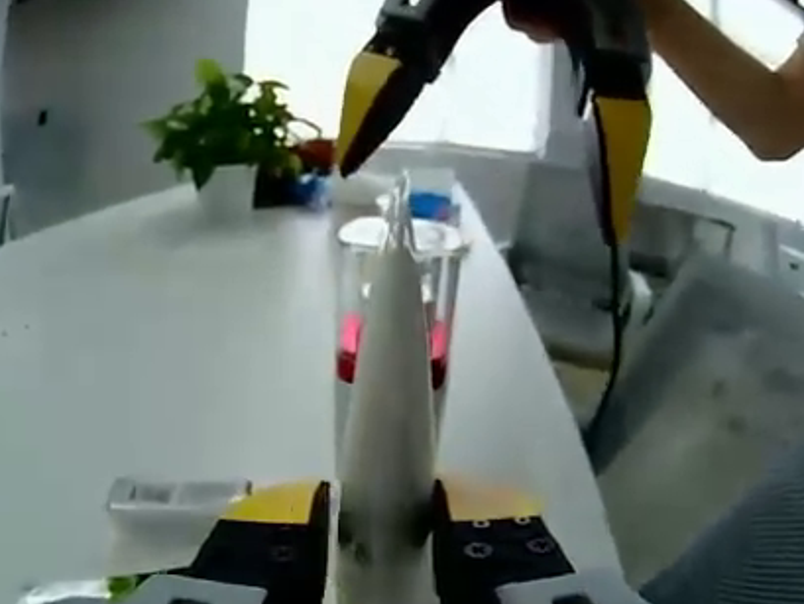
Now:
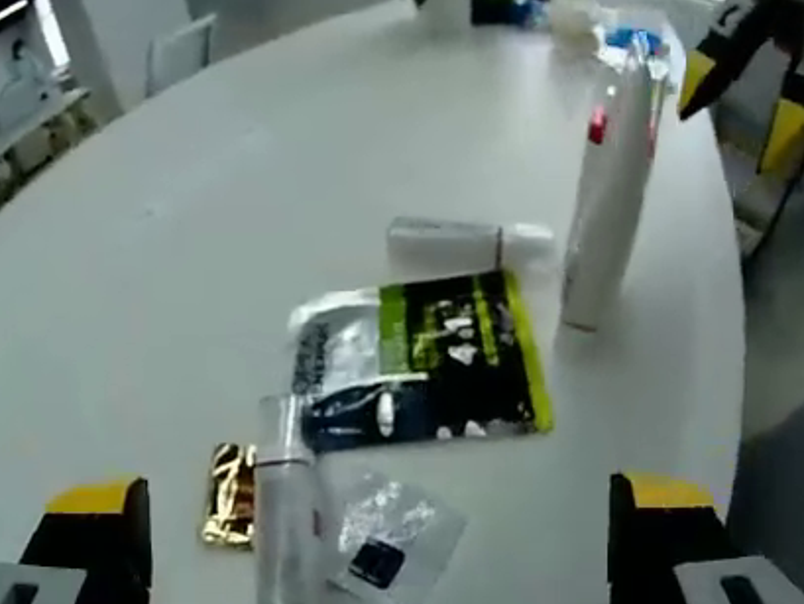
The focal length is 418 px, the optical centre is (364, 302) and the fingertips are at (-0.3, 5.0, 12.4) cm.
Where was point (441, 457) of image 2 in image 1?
out of view
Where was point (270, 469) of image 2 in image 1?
out of view
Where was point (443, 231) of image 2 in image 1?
[171, 502]
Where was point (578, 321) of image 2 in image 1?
out of view
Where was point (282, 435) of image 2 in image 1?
out of view
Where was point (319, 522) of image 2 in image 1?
out of view
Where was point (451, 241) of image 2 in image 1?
[181, 515]
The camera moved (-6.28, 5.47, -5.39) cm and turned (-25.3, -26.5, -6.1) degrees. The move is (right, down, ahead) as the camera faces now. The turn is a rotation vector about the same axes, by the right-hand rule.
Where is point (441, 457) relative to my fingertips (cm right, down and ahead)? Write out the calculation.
Same point in image 1: out of view, so can't triangulate
Estimated depth ≈ 20.9 cm
Right of the camera ≈ 4.1 cm
Down from the camera ≈ 8.2 cm
Offset = (right, down, depth) − fingertips = (4.1, 8.2, 20.9) − (-0.3, 5.0, 12.4) = (4.4, 3.2, 8.5) cm
Between the fingers? no
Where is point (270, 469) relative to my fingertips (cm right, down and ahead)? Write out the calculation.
Same point in image 1: out of view, so can't triangulate
Estimated depth ≈ 18.8 cm
Right of the camera ≈ -4.6 cm
Down from the camera ≈ 8.1 cm
Offset = (right, down, depth) − fingertips = (-4.6, 8.1, 18.8) − (-0.3, 5.0, 12.4) = (-4.3, 3.1, 6.4) cm
Between the fingers? no
